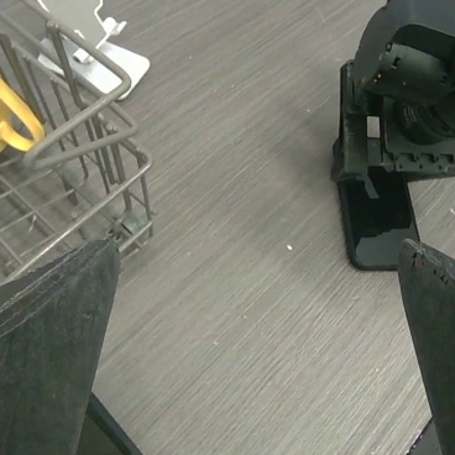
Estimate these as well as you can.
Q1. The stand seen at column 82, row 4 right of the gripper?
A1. Nope.

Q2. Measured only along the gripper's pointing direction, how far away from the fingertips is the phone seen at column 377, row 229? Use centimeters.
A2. 19.3 cm or so.

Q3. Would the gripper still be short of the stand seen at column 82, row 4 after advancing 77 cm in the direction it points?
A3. Nope.

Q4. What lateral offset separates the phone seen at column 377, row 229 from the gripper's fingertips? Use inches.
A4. Approximately 4.4 in to the right.

